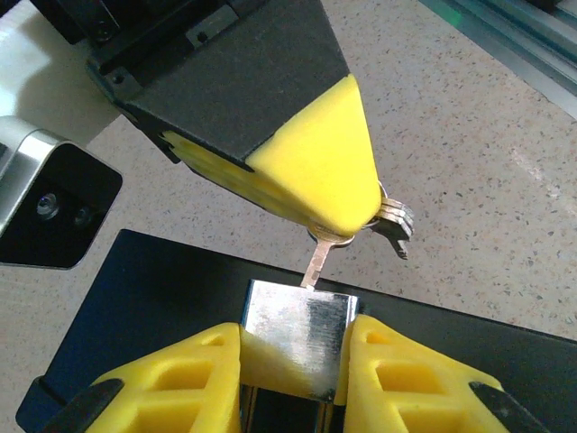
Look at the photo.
Advance the TCP 3 centimeters along its approach direction: would it remain short of the key at pixel (316, 263)? Answer: no
To get the tool pointing straight at the padlock at pixel (302, 325), which way do I go and by how much? No need to be exact. Answer in a sentence. Answer: For the TCP to aim directly at the padlock at pixel (302, 325), the required in-plane correction is 0 centimeters to the right and 1 centimeter up.
Are you pointing at the key at pixel (316, 263) closely enough that the miss is under 3.3 centimeters? Answer: yes
